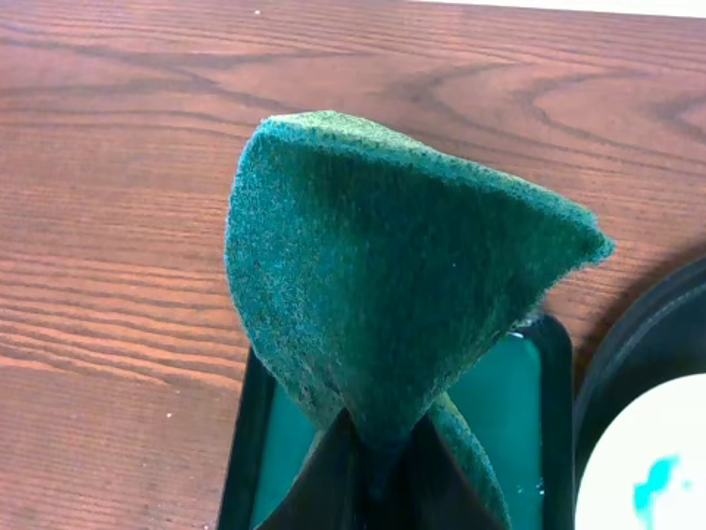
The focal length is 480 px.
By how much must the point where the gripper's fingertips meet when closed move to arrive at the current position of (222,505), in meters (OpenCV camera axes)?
(-0.075, 0.095, 0.164)

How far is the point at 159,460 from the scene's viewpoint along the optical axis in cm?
30.9

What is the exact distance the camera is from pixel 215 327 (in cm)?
33.5

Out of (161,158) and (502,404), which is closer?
(502,404)

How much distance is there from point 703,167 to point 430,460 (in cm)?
38.1

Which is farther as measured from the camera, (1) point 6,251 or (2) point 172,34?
(2) point 172,34

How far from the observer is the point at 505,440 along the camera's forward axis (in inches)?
11.38

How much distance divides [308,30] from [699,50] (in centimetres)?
32.9

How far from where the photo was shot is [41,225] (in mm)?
379

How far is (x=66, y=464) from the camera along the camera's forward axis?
31.5 cm

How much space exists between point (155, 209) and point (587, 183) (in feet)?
1.07

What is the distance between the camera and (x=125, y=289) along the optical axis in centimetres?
35.3

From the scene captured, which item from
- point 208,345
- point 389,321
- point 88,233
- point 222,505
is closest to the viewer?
point 389,321

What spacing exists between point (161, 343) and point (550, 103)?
343 millimetres

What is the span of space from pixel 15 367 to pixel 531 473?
350 millimetres

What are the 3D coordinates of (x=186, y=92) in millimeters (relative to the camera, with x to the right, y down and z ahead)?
(-139, -145, 409)

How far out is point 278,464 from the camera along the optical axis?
0.30 meters

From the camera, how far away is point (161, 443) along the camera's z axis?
312 millimetres

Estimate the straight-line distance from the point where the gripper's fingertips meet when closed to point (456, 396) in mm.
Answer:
221

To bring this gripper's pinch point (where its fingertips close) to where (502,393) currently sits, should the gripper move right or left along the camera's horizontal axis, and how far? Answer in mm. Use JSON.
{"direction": "right", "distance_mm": 90}

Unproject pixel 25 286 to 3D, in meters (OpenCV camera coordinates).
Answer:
(-0.239, 0.016, 0.362)

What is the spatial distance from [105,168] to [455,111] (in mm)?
282

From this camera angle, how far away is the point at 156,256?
0.36 m

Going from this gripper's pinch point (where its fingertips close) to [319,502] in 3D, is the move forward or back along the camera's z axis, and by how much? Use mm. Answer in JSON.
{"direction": "back", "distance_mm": 35}

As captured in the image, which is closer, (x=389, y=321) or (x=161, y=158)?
(x=389, y=321)

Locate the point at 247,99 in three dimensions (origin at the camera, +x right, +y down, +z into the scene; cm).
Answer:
(-8.6, -13.7, 40.0)

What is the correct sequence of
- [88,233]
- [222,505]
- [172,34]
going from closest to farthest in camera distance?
1. [222,505]
2. [88,233]
3. [172,34]
